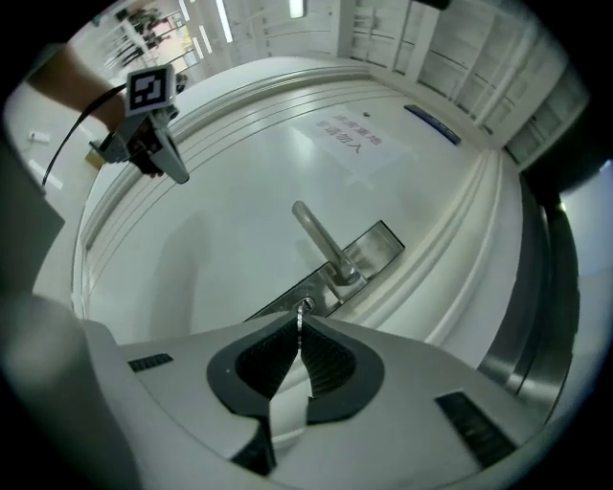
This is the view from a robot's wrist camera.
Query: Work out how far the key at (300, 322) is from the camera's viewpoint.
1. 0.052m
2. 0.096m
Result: 2
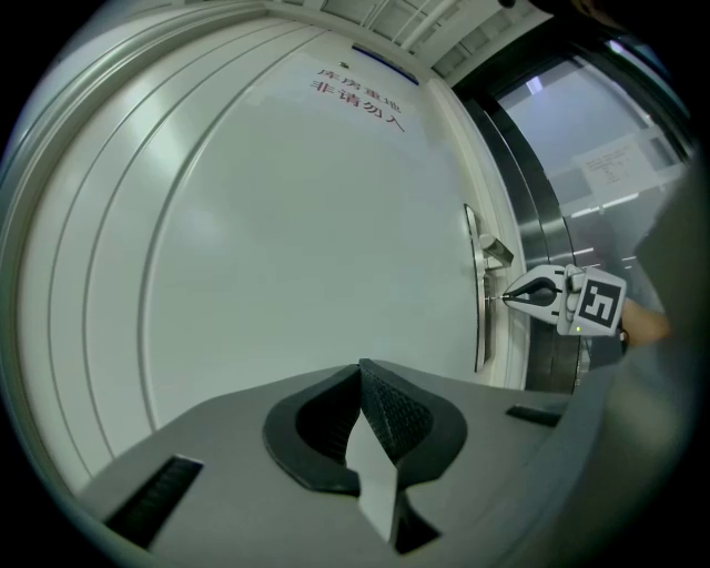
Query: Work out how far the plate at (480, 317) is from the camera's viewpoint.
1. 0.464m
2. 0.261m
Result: 2
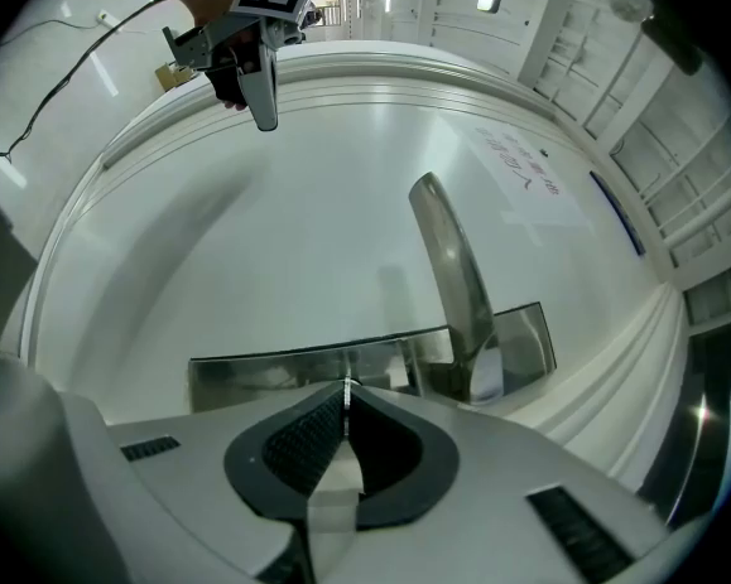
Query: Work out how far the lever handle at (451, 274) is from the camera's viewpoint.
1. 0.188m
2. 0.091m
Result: 2
